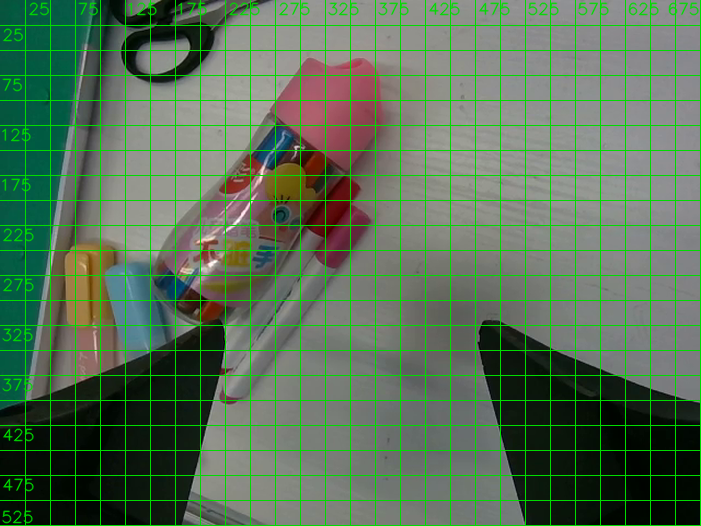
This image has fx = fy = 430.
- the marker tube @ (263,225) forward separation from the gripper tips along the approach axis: 4.9 cm
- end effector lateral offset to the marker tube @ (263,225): 3.5 cm left
